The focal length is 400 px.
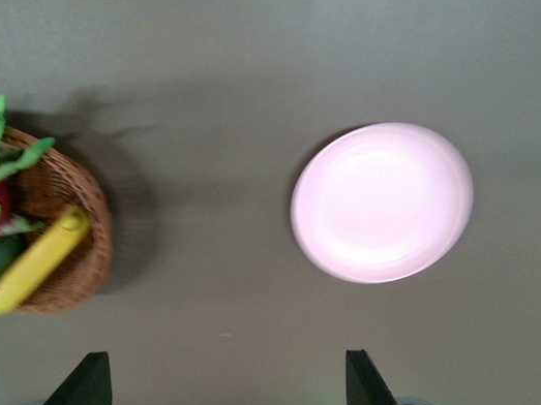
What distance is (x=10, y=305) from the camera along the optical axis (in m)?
0.474

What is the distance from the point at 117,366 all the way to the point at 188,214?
29.4 cm

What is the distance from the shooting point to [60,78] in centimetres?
44.7

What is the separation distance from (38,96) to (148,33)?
0.153 metres

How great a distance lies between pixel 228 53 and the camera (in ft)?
1.418

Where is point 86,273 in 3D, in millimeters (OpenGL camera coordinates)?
(-229, -88, -485)

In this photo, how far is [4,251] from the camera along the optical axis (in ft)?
1.545

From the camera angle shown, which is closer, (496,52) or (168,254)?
(496,52)

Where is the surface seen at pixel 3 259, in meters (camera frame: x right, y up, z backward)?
(-0.326, -0.070, -0.472)

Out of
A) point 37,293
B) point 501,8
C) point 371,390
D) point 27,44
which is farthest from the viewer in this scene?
point 37,293

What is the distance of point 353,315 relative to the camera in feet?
1.818

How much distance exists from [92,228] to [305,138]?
283 mm

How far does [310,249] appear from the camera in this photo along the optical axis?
49.3cm

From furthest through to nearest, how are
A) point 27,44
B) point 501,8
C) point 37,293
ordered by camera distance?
point 37,293, point 27,44, point 501,8

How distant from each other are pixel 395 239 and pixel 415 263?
0.040 m

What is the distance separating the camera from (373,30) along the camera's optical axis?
0.420 metres

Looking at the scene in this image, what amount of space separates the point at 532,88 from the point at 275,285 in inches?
14.68

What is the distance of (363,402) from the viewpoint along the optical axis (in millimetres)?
122

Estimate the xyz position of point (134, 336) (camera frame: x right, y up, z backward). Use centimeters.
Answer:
(-20.2, -20.0, -58.3)

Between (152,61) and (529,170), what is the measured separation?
0.444 m

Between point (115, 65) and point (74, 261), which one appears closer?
point (115, 65)

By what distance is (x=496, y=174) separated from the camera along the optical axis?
1.547 feet

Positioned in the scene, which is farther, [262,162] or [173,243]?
[173,243]
